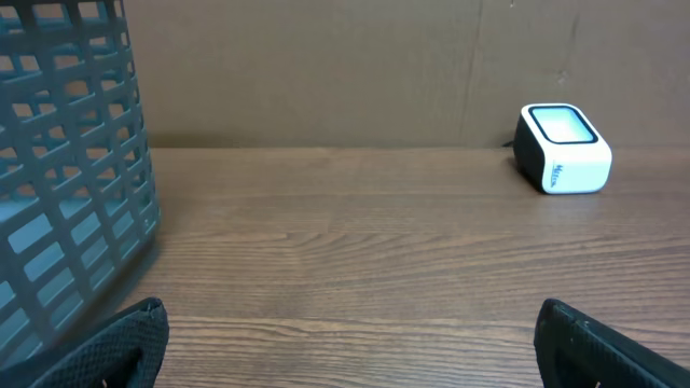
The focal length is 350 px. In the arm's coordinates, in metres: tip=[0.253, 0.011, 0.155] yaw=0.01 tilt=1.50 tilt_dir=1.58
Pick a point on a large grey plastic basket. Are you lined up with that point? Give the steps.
Large grey plastic basket: pixel (66, 183)
Going straight down, the gripper lands: below the picture
Error right in the picture ≈ -0.188 m
Error up in the picture ≈ 0.140 m
Picture right, in the arm's axes = (cos(yaw), sin(yaw)) = (cos(0.01), sin(0.01)) = (1.000, 0.010)
Picture up, in the arm's axes = (-sin(yaw), cos(yaw)) = (-0.010, 1.000)
Move = error right × picture right + error up × picture up = -0.188 × (1.000, 0.010) + 0.140 × (-0.010, 1.000) = (-0.189, 0.138) m
Goal = tip + move = (0.253, 0.011) + (-0.189, 0.138) = (0.064, 0.149) m
Distance to move = √((-0.189)² + 0.138²) = 0.234 m
Lined up (within 0.02 m)? 0.234 ≥ 0.02, so no
